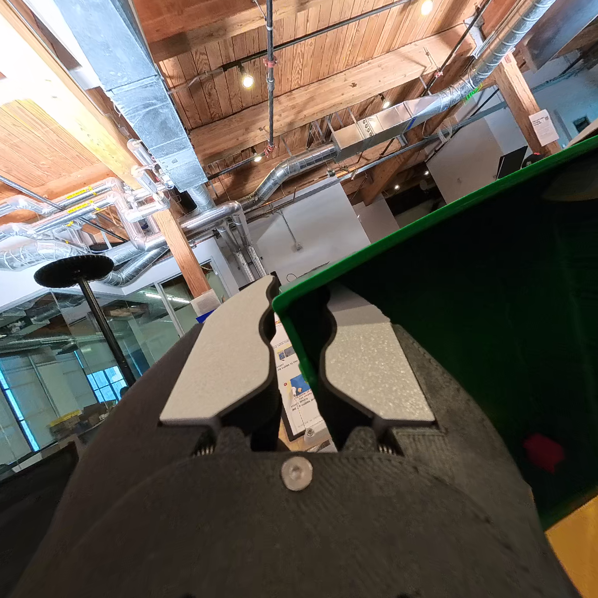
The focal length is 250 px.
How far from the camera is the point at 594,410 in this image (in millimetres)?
171

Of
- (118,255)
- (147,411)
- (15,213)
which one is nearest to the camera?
(147,411)

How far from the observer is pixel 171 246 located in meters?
2.786

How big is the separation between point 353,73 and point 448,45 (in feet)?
4.590

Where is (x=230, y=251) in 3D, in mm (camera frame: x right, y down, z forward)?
(-1296, -896, 4735)

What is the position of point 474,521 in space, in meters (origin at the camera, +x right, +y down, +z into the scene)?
(0.030, 0.038, 0.043)

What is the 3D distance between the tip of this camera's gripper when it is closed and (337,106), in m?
3.915

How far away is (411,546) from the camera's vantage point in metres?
0.040

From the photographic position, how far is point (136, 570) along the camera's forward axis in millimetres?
38

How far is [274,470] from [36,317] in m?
5.716

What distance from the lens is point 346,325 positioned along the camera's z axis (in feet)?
0.302

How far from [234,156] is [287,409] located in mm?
4146

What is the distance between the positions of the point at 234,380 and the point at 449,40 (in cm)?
517.6

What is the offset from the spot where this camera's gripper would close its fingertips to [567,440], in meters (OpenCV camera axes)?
(0.202, 0.117, 0.046)

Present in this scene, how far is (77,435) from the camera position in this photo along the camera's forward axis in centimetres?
461.4

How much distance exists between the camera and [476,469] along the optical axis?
53 millimetres

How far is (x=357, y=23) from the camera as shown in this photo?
2668mm

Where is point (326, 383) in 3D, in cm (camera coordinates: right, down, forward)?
(0.8, 2.4, 7.1)

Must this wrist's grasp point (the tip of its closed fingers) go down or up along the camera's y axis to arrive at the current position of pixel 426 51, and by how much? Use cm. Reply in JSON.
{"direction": "up", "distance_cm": 324.1}

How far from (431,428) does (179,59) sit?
3211 millimetres

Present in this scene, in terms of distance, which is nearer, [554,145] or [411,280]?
[411,280]

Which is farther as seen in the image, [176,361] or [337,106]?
[337,106]

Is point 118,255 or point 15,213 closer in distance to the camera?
point 15,213

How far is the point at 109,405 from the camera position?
4.554m

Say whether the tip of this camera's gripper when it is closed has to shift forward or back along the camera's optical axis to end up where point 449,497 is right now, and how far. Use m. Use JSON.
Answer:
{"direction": "back", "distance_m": 0.097}

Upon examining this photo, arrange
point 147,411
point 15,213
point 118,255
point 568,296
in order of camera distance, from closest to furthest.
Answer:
point 147,411, point 568,296, point 15,213, point 118,255

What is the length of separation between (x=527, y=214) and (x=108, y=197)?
127.86 inches
